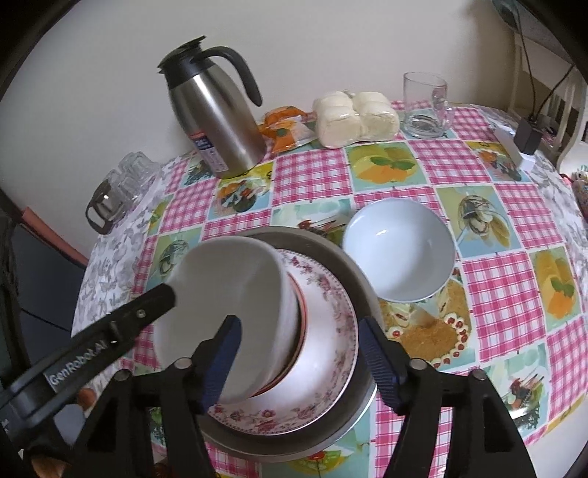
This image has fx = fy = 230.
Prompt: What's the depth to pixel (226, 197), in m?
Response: 0.374 m

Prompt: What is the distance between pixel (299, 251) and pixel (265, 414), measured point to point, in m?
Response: 0.160 m

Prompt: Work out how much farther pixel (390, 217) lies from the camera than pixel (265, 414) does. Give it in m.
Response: 0.060 m

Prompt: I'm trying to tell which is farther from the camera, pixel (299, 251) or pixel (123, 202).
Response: pixel (123, 202)

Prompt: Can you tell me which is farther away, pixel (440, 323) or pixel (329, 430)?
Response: pixel (440, 323)

